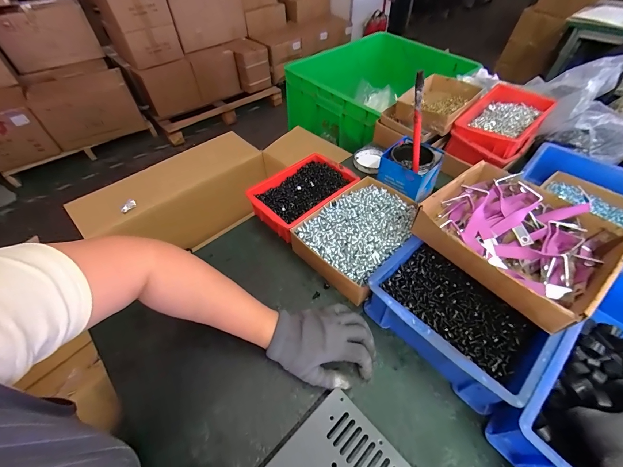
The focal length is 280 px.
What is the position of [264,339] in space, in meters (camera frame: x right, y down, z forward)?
(-0.062, 0.141, 0.372)

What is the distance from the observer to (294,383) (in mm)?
375

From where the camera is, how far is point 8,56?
1.749m

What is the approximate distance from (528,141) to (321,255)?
1.841 feet

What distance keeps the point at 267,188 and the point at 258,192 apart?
0.021 metres

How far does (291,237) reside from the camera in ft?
1.575

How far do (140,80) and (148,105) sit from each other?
0.525ft

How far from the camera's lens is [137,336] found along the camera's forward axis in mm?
408

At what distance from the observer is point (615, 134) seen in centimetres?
56.7

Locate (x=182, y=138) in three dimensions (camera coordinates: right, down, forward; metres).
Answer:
(-0.943, -0.692, 2.057)

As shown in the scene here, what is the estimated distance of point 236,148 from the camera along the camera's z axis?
90.4 cm

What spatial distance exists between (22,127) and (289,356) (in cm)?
215.4

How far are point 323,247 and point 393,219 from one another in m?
0.147

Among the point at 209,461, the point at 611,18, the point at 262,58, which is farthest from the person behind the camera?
the point at 262,58

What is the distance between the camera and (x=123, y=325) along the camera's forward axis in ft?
1.344

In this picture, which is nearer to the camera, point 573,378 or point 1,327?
point 1,327

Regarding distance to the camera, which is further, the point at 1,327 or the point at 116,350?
the point at 116,350

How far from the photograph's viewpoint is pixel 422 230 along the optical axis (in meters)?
0.408

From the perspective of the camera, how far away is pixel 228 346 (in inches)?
16.00

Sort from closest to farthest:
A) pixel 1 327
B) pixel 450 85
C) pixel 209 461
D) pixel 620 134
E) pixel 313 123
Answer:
pixel 1 327 → pixel 209 461 → pixel 620 134 → pixel 450 85 → pixel 313 123

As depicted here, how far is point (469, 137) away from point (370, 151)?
21.8 cm

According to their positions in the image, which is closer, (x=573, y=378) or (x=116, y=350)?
(x=573, y=378)

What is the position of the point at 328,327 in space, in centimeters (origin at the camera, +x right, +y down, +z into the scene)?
(2.3, 12.6, 37.8)
